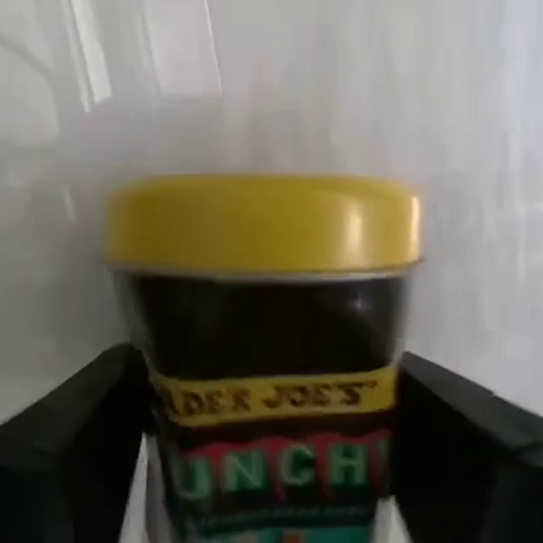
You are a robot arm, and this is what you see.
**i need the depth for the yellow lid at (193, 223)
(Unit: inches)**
3

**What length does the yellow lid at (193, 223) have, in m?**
0.05

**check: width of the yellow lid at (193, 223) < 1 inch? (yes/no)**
yes

